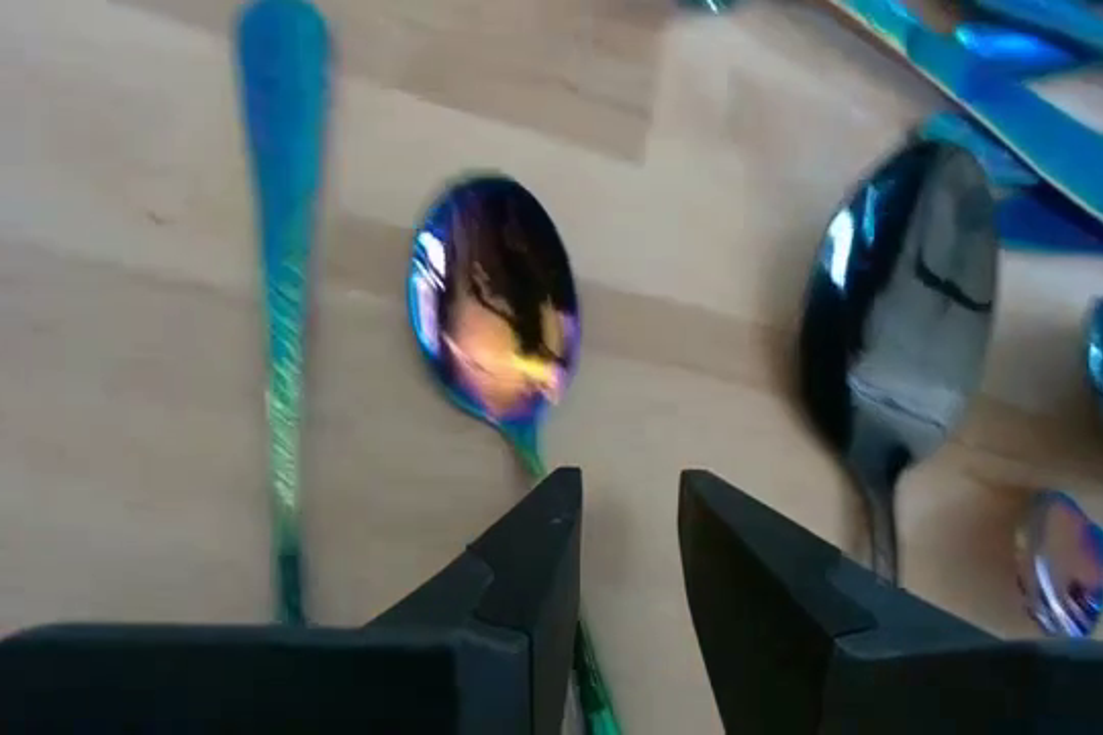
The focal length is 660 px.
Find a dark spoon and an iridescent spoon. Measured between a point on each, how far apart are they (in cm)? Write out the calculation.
Dark spoon: pixel (903, 276), depth ≈ 13.2 cm
Iridescent spoon: pixel (491, 282), depth ≈ 12.5 cm
Gap across the image ≈ 8.2 cm
Depth gap = 13.2 − 12.5 = 0.7 cm
Distance = √(gap across the image² + depth gap²) = √(8.2² + 0.7²) = 8.2 cm
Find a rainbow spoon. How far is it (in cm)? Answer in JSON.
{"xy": [282, 33], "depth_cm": 12.8}
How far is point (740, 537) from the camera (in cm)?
7.4
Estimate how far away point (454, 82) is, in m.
0.135
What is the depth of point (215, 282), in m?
0.116
